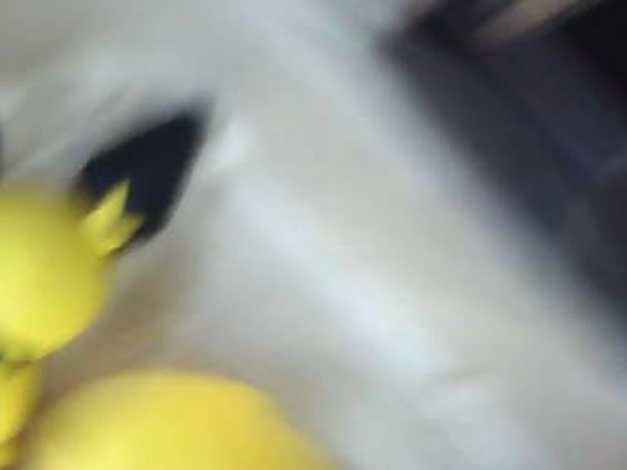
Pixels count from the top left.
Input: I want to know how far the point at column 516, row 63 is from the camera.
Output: 13.2 cm
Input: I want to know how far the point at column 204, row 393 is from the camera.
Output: 14.8 cm
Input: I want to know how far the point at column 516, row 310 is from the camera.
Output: 17.1 cm
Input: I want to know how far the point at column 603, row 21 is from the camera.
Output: 10.7 cm
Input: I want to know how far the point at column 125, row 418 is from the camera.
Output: 14.3 cm
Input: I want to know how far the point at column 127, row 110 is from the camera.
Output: 17.2 cm
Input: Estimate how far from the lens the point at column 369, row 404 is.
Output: 17.6 cm
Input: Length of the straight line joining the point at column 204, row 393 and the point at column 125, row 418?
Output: 1.4 cm
